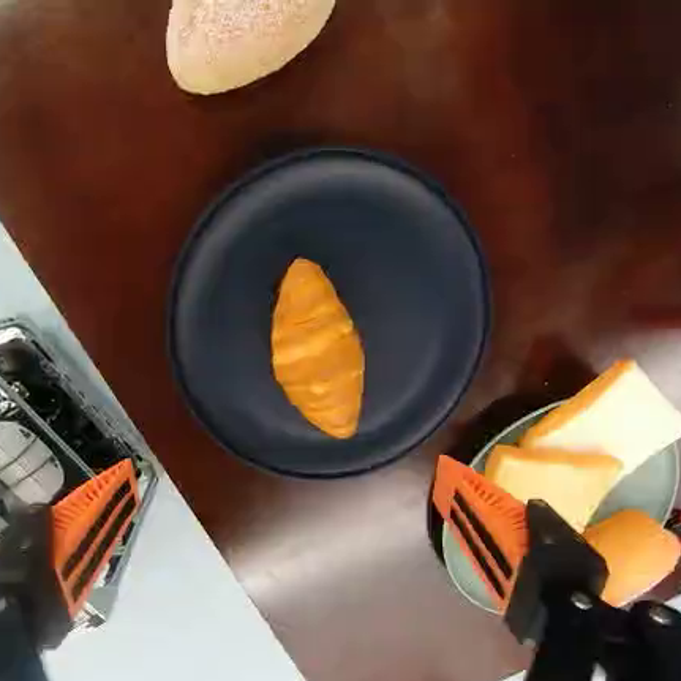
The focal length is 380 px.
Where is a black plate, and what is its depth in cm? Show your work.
Position in the image: (413, 316)
Opposite edges: (328, 149), (328, 477)
Size in pixels = 477 − 149 = 328 px
Physical size ≈ 25.3 cm
Depth = focal length × physical size / size in pixels = 380 × 25.3 / 328 = 29.3 cm
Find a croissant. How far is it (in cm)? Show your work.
Position in the image: (318, 353)
Opposite edges: (317, 266), (317, 427)
Size in pixels = 427 − 266 = 161 px
Physical size ≈ 12.0 cm
Depth = focal length × physical size / size in pixels = 380 × 12.0 / 161 = 28.3 cm
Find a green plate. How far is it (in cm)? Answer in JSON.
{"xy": [661, 482], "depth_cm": 37.9}
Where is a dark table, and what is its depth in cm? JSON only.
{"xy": [318, 634], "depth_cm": 41.0}
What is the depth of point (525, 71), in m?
0.268
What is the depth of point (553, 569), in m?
0.110
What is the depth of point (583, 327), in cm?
33.3
